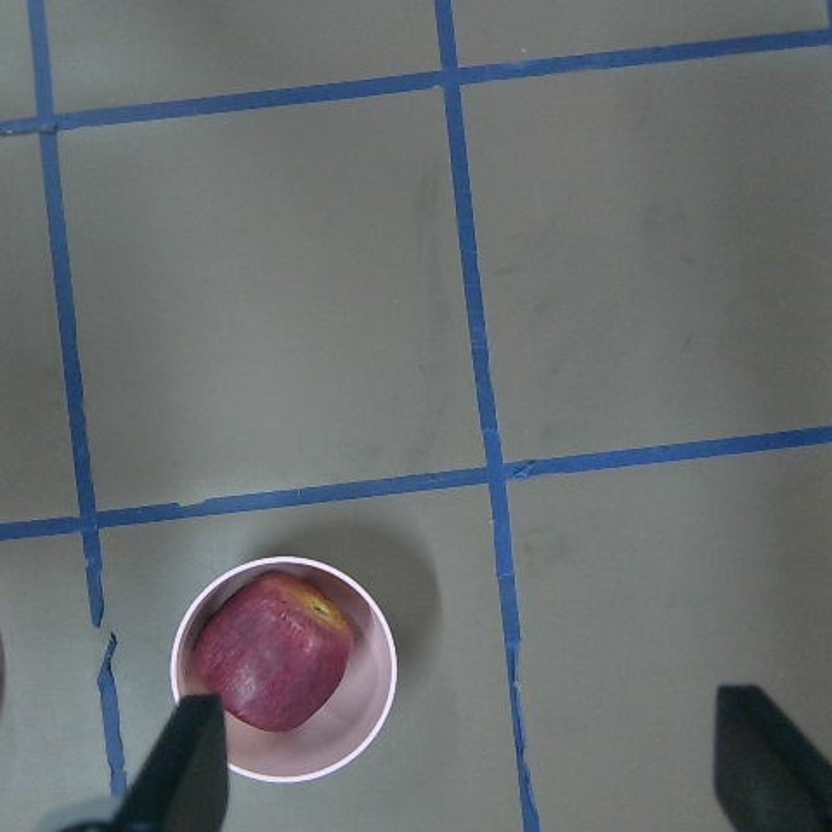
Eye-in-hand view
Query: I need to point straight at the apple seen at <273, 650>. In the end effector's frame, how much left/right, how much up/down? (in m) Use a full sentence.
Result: In the gripper frame, pointing the fingers straight at the apple seen at <273, 650> calls for a shift of 0.082 meters to the left and 0.088 meters down.
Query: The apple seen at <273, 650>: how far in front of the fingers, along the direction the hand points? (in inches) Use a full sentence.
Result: In the pointing direction, the distance still to close between the jaws and the apple seen at <273, 650> is 9.6 inches.
